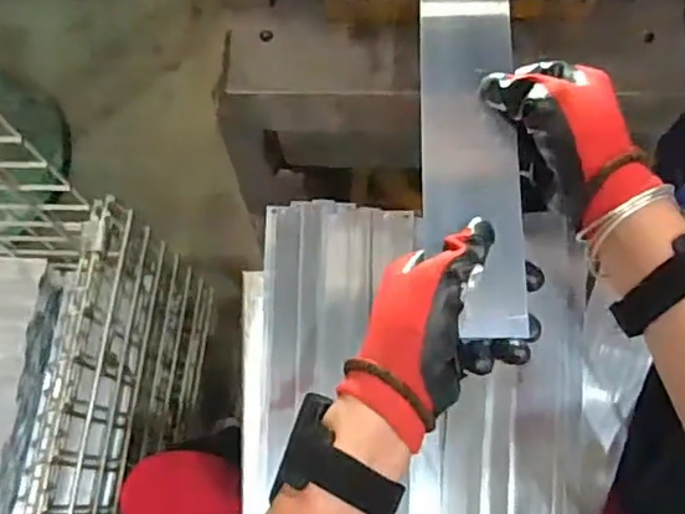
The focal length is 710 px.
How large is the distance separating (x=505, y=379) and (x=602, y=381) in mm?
84

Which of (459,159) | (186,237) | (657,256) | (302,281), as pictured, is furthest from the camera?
(186,237)

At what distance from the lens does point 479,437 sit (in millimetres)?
583

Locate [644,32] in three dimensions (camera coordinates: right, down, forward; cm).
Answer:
(24.0, -17.8, 55.6)

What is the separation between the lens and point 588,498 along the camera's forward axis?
0.559m

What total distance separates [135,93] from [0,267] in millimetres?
459

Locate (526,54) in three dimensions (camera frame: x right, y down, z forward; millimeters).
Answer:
(147, -161, 560)

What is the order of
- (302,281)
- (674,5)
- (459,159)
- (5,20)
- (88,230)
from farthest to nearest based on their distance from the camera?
(5,20) > (88,230) > (302,281) > (674,5) > (459,159)

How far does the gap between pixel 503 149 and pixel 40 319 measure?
66.4 centimetres

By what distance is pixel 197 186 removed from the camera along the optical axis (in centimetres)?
130.5

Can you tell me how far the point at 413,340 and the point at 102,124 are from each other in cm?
116.4

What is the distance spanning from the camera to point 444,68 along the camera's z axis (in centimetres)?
48.3

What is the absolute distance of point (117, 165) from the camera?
1356 mm

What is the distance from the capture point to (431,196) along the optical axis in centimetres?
45.4

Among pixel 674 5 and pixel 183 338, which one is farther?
pixel 183 338

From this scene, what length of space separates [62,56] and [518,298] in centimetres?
129.7

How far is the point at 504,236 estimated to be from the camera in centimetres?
43.9

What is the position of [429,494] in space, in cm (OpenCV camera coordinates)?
(7.4, 19.9, 59.2)

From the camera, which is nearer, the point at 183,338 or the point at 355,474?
the point at 355,474

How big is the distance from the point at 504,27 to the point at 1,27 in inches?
50.76

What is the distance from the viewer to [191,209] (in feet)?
4.277

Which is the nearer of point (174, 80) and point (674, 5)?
point (674, 5)

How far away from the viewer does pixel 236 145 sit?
75.9 centimetres
